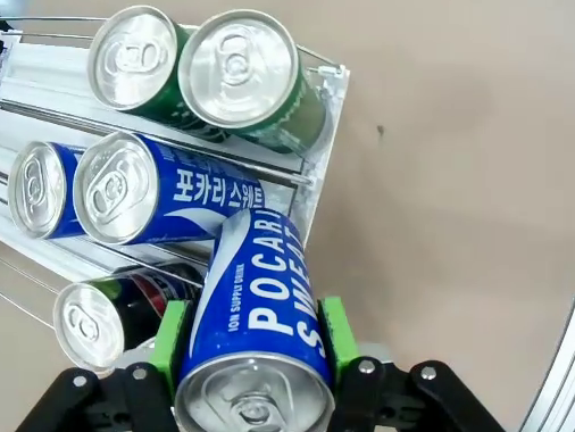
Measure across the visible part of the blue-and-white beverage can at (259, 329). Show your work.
Actual size ≈ 4.0 cm
Endpoints: (192, 329), (318, 329)
Size in pixels = 318 - 192 = 126 px
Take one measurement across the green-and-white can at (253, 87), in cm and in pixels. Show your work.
Actual size ≈ 5.1 cm
Endpoints: (235, 133), (280, 22)
Size in pixels = √((280 - 235)² + (133 - 22)²) = 120 px
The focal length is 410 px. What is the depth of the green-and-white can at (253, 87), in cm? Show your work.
Depth = focal length · actual size / size in pixels = 410 · 5.1 / 120 = 17.4 cm
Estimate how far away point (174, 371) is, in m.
0.11
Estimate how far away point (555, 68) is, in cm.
24.9
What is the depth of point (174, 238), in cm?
20.8
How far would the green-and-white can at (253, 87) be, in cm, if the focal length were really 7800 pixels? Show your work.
Depth = focal length · actual size / size in pixels = 7800 · 5.1 / 120 = 331.5 cm
